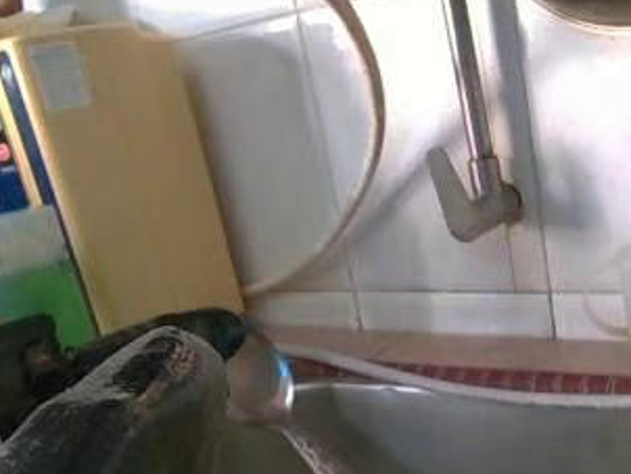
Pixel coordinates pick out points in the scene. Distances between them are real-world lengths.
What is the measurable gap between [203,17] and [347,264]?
0.252 meters

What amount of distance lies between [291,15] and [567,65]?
0.812ft

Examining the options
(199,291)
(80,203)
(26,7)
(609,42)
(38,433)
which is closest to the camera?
(38,433)

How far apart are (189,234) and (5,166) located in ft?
0.505

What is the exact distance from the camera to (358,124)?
2.320ft

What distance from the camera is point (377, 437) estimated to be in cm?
66.0

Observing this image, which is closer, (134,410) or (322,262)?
(134,410)

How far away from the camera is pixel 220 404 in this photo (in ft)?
0.317

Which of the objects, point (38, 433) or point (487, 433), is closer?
point (38, 433)

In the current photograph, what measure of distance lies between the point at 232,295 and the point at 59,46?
10.18 inches

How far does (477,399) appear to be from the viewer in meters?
0.584

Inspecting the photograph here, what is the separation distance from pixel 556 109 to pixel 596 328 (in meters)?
0.167

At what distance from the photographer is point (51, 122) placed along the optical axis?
2.204ft

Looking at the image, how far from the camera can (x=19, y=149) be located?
0.692 m

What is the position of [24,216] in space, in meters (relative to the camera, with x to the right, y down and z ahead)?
(-0.197, -0.012, 0.612)

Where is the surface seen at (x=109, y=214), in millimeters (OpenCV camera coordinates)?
(-161, -16, 702)

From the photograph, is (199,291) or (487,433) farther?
(199,291)

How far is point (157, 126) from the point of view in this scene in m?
0.753

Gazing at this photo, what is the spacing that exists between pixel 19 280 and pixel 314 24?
0.306 m

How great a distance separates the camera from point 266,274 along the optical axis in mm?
819

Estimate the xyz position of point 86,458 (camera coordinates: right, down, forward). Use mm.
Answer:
(-18, 17, 67)

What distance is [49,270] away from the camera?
0.612 metres

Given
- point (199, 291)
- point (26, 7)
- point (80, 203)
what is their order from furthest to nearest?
point (26, 7) > point (199, 291) > point (80, 203)
